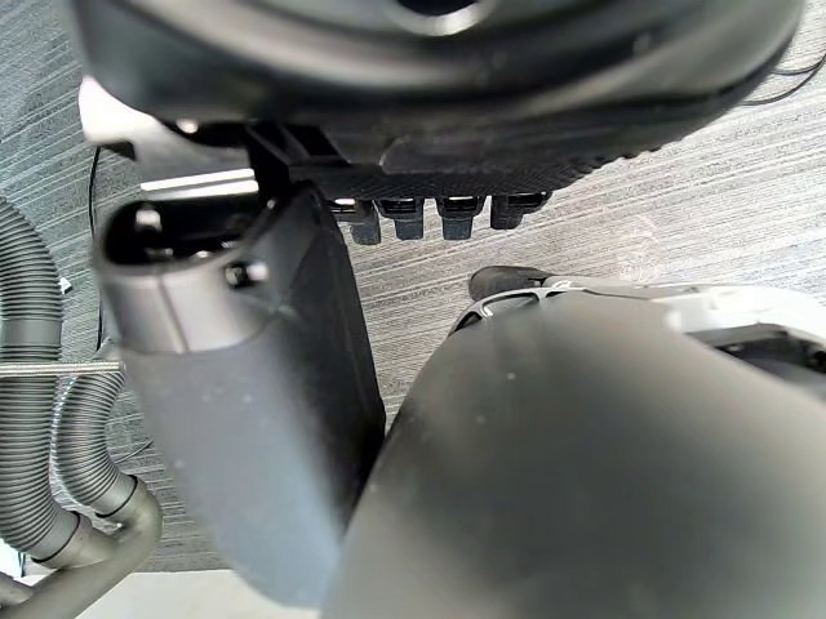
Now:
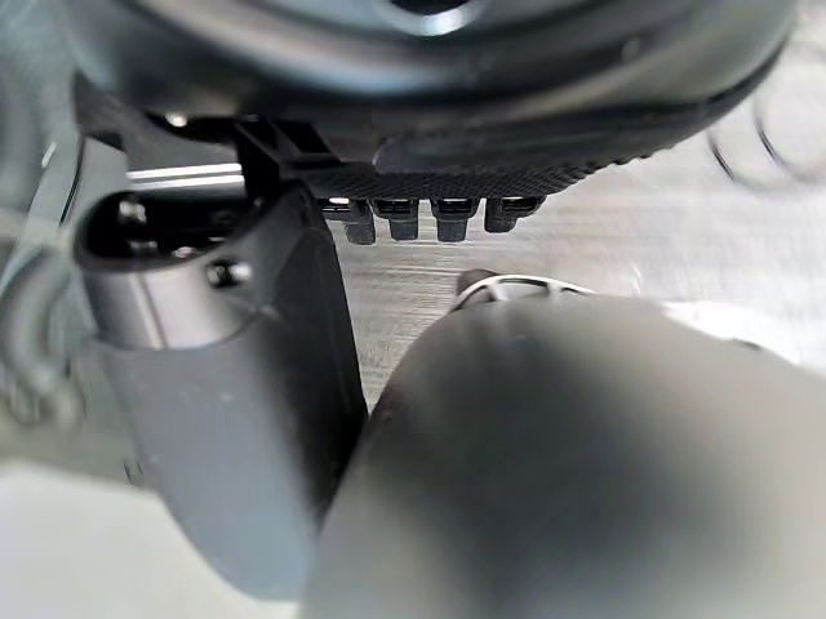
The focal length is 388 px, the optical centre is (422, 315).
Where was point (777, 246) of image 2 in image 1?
[783, 142]
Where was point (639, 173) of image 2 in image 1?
hidden
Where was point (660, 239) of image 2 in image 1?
[656, 175]
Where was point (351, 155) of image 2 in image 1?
on the gripper
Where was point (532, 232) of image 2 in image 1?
hidden
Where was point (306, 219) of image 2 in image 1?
on the gripper
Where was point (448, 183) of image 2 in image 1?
on the gripper
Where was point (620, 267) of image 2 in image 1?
[624, 216]
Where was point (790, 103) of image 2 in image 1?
out of view
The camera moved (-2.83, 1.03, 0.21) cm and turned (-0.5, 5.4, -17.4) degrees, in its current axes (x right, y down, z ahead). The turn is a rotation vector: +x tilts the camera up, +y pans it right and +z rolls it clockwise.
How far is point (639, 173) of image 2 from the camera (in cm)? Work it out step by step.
Same point in image 1: hidden, so can't triangulate
Estimated depth ≈ 56.7 cm
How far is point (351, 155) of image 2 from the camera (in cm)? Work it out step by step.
Same point in image 1: it moves with the camera, so can't triangulate
Estimated depth ≈ 6.1 cm
